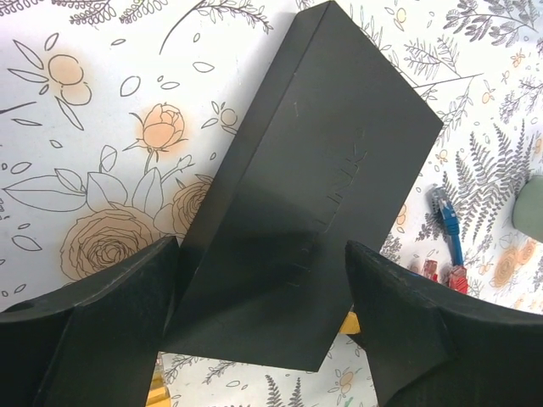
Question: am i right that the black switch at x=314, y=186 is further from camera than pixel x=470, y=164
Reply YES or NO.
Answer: NO.

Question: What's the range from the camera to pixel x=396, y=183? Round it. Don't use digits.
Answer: Eighteen centimetres.

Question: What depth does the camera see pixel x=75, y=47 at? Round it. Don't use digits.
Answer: Eleven centimetres.

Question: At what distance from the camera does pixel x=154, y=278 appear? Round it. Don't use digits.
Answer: Twelve centimetres.

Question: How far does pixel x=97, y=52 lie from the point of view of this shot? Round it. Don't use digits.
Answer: Twelve centimetres.

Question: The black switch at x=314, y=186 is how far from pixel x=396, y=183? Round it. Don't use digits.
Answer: Six centimetres.

